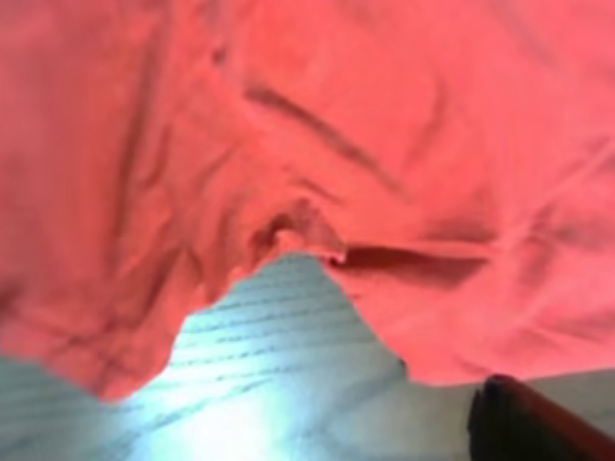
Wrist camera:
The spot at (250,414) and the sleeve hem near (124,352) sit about 7 cm from each other.
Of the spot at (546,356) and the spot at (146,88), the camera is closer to the spot at (146,88).
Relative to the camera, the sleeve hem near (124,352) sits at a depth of 27 cm.
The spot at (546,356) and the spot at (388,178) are 13 cm apart.
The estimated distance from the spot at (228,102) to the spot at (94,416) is 15 cm.
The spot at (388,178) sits 29 cm from the camera.
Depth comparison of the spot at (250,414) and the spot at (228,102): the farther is the spot at (250,414).
